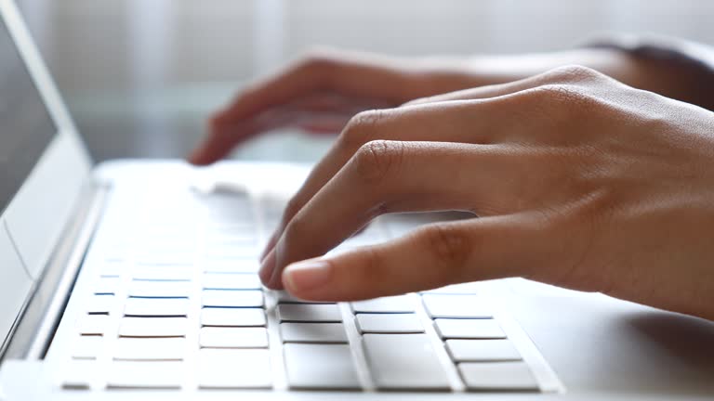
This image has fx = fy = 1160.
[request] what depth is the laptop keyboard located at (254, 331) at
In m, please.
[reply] approximately 0.272 metres
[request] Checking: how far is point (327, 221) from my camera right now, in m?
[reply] approximately 0.293 metres
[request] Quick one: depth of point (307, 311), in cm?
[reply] approximately 28.8 centimetres
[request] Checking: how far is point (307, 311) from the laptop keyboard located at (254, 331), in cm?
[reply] approximately 2.0 centimetres
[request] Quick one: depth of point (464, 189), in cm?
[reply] approximately 29.1 centimetres
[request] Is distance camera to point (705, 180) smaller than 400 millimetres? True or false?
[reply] true
